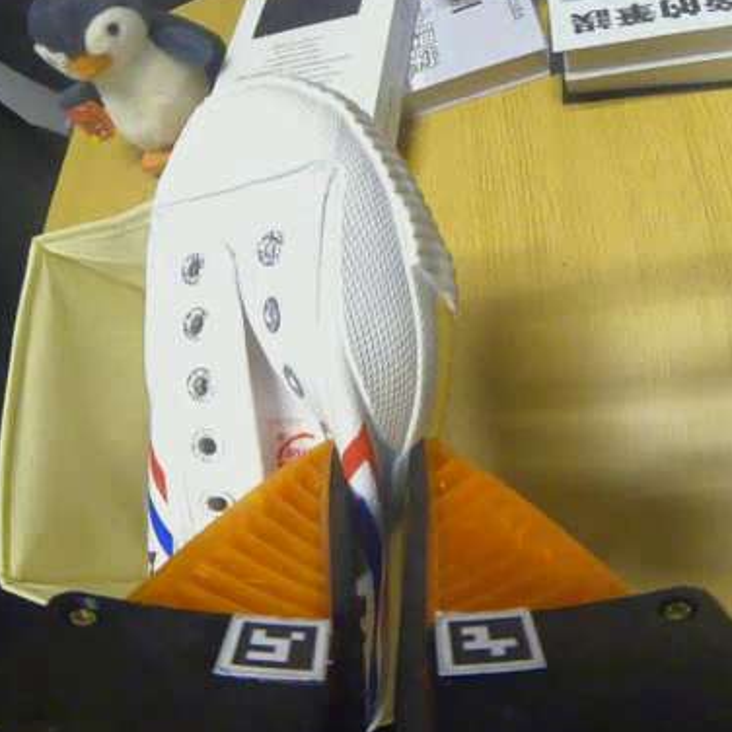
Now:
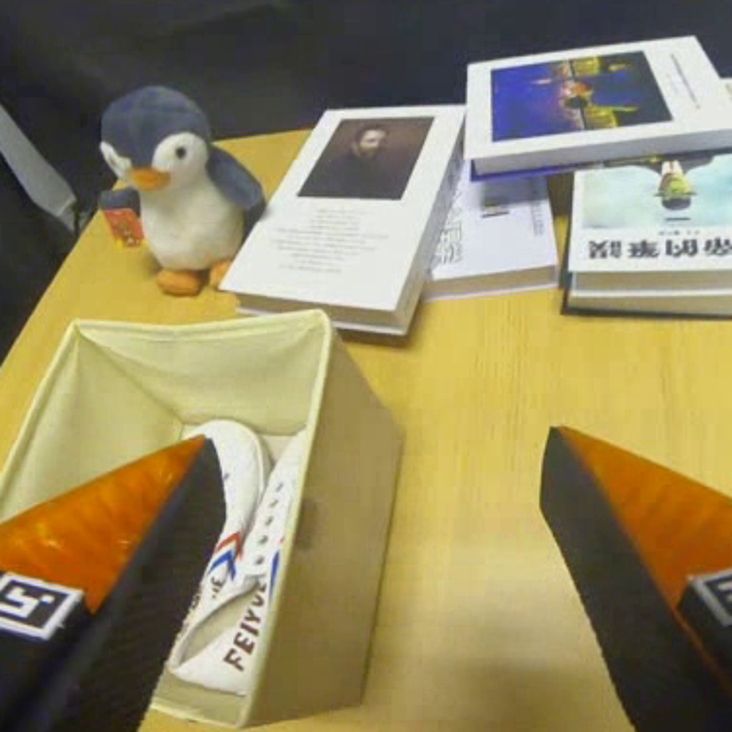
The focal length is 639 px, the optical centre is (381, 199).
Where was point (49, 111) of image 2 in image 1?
[10, 33]
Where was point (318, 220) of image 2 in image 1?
[277, 57]
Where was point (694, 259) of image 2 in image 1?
[697, 18]
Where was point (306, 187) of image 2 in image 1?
[260, 27]
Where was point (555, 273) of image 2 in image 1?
[545, 59]
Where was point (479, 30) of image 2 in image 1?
out of view
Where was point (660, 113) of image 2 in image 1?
out of view
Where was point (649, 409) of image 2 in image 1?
[686, 200]
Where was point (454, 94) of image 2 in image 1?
out of view
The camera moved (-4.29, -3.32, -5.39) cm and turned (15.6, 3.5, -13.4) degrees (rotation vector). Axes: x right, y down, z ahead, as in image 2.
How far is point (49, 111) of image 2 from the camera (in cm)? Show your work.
Same point in image 1: (10, 33)
Lens distortion: too large to triangulate
Depth ≈ 103.0 cm
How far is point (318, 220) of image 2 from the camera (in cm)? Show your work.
Same point in image 1: (277, 57)
Lens distortion: too large to triangulate
Depth ≈ 58.2 cm
